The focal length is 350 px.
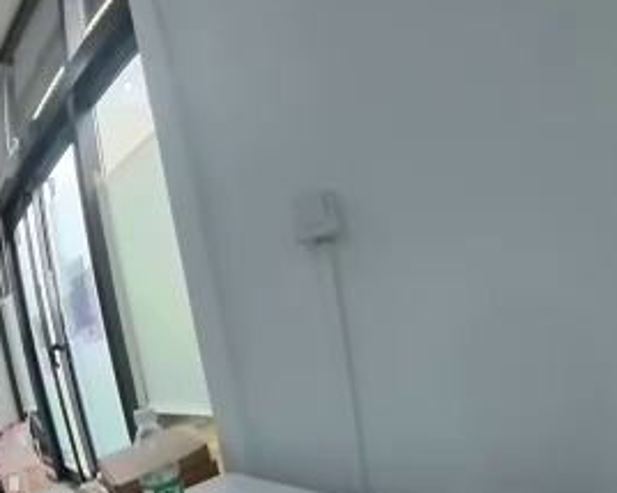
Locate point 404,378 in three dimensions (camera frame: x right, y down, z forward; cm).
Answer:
(17.0, 21.3, 57.2)

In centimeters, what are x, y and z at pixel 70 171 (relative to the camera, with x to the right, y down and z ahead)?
(-136.3, -53.7, 182.9)

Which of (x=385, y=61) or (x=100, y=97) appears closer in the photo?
(x=385, y=61)

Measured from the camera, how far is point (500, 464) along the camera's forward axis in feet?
1.533

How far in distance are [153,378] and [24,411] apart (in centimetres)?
256.8

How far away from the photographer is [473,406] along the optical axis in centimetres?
50.8

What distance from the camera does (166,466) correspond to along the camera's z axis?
0.398 m

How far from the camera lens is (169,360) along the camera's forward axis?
4.490 ft

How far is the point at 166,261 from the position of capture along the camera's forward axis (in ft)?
4.550

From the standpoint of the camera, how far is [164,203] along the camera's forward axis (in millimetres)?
1408

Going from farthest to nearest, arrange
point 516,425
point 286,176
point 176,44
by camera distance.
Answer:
point 176,44 > point 286,176 > point 516,425

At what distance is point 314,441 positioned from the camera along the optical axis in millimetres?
636

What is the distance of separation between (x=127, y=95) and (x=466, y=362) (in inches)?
70.94

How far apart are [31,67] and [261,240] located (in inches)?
127.71

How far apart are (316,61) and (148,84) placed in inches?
20.12

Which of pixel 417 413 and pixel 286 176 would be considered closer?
pixel 417 413

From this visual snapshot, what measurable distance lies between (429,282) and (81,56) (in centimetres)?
199.9

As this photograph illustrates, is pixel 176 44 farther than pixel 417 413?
Yes

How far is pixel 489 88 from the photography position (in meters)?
0.548

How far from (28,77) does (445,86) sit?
11.293 feet

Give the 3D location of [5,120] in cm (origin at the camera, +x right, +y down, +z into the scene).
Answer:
(-271.4, -144.7, 263.3)

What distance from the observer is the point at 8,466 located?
5.296 feet

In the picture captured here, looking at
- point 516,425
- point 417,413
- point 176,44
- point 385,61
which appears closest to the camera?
point 516,425
